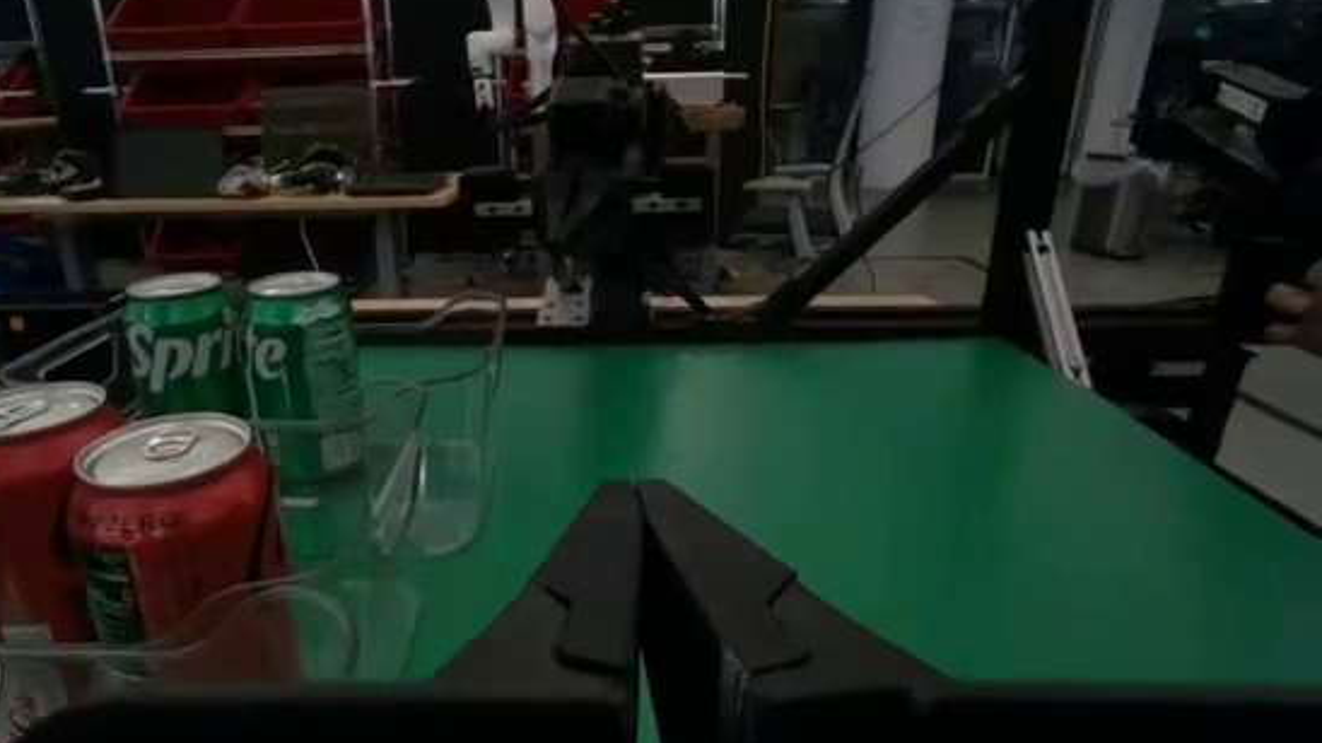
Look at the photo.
### Benchmarked against the red soda can at [172, 512], is the green can at [300, 343] farther or closer from the viewer's standpoint?
farther

### Left or right: in which direction does the red soda can at [172, 512] need to move to be horizontally centred, with the camera kept still?
right

### Moving the red soda can at [172, 512] toward the green can at [300, 343]: up or down, as seen in the picture?
up

### Is the gripper opening of 30 millimetres wide enough to fit around the green can at [300, 343]? Write 1 for yes and 0 for no.
0

### Does the green can at [300, 343] have to move left or right to be centred horizontally in the picture?
right

